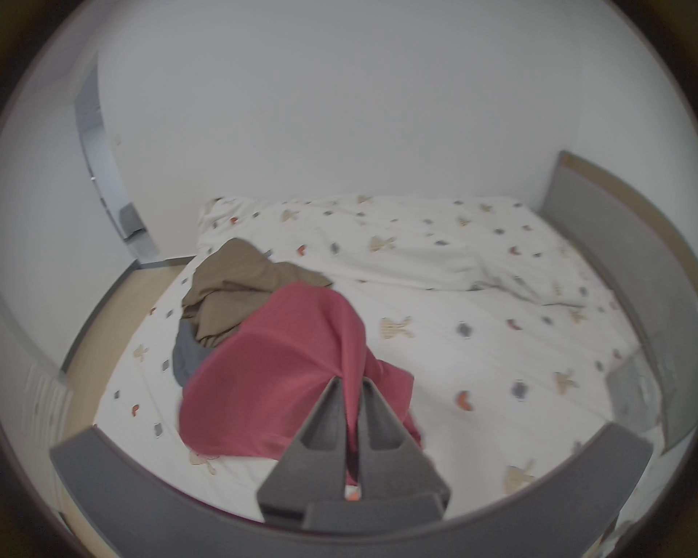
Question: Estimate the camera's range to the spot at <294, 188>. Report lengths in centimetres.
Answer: 89.2 centimetres

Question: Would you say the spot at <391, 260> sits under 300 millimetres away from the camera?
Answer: No

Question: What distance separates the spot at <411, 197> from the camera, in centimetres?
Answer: 85.6 centimetres

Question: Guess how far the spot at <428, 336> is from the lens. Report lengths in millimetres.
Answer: 409 millimetres

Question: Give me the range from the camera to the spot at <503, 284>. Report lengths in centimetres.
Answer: 44.9 centimetres

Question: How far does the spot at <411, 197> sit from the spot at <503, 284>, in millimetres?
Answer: 599 millimetres

